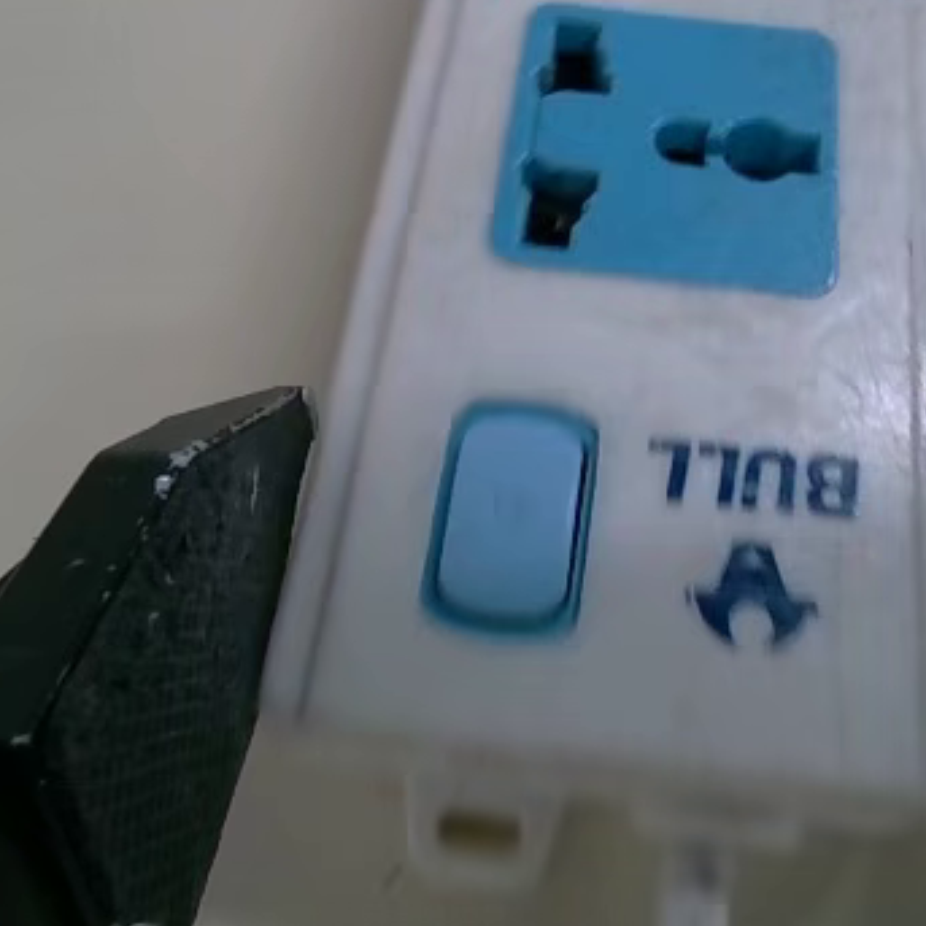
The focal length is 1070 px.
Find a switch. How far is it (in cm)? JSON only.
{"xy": [514, 514], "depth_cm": 8.5}
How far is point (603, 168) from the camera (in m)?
0.101
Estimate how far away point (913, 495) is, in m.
0.089
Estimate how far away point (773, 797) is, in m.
0.080
